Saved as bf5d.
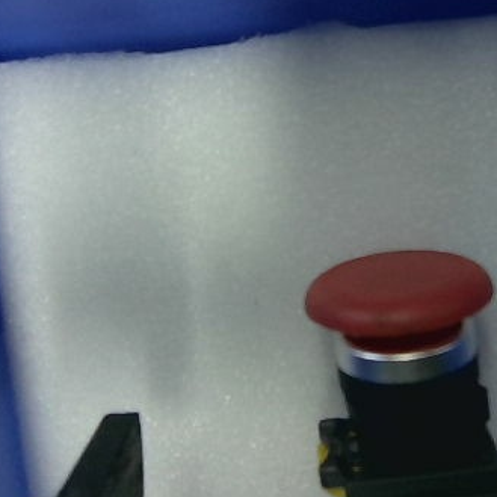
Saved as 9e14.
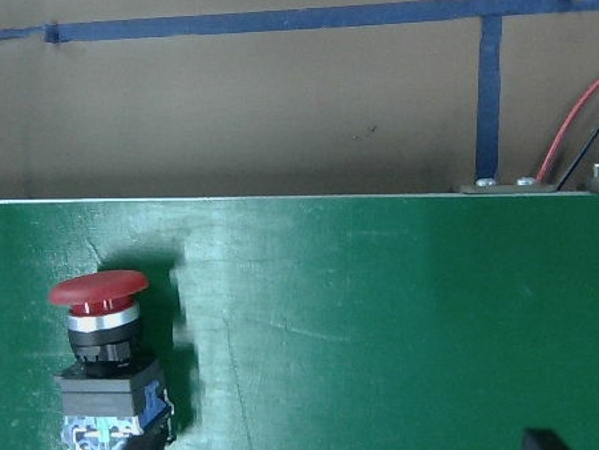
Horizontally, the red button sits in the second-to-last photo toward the right.
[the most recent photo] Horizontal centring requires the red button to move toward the right.
